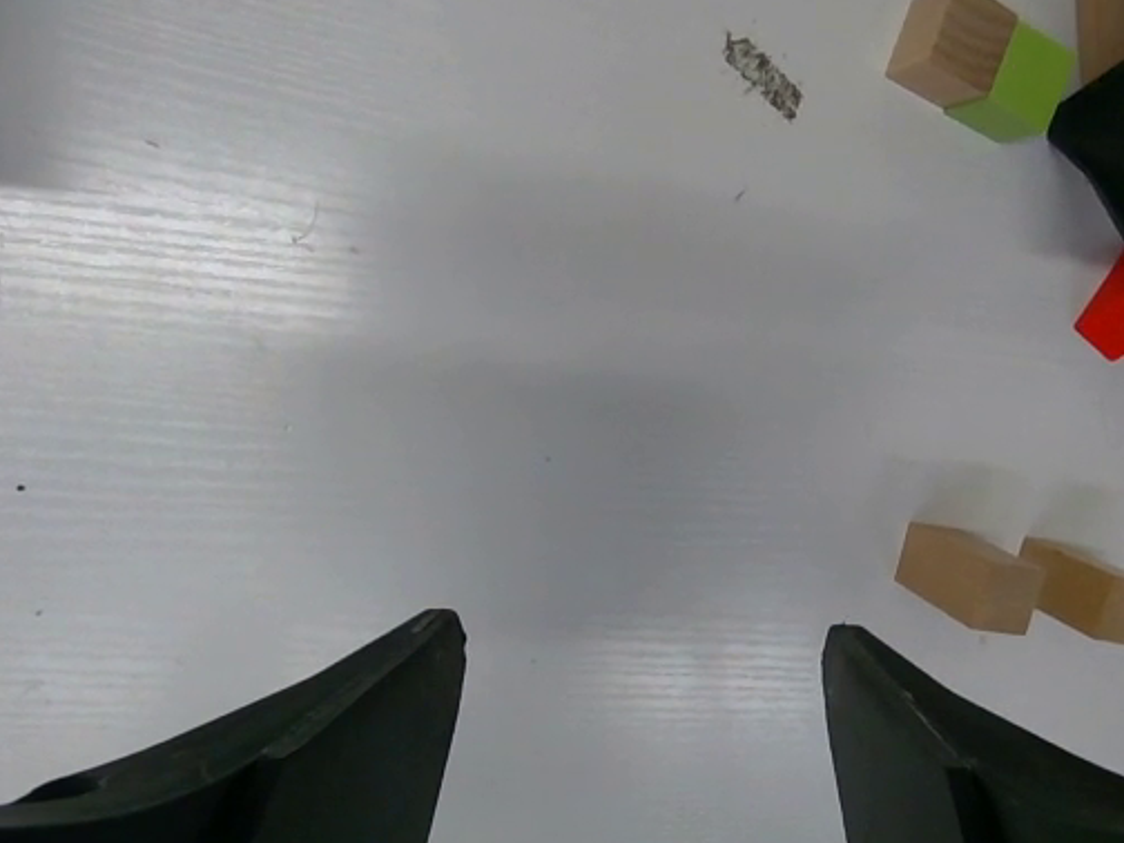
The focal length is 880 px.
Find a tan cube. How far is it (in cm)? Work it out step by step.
Position in the image: (953, 43)
Opposite edges: (904, 28), (1000, 64)
Size in the image = sqrt((1000 - 904)^2 + (64 - 28)^2) = 103 px
True size ≈ 3.2 cm
Depth = focal length * true size / size in the image = 880 * 3.2 / 103 = 27.3 cm
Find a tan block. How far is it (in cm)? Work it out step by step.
Position in the image: (964, 574)
Opposite edges: (903, 547), (1031, 611)
Size in the image = sqrt((1031 - 903)^2 + (611 - 547)^2) = 143 px
True size ≈ 5.3 cm
Depth = focal length * true size / size in the image = 880 * 5.3 / 143 = 32.6 cm
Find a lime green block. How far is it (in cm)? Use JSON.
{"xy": [1038, 65], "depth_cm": 27.2}
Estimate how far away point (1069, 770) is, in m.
0.083
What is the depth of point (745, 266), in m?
0.288
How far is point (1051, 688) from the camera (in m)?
0.381
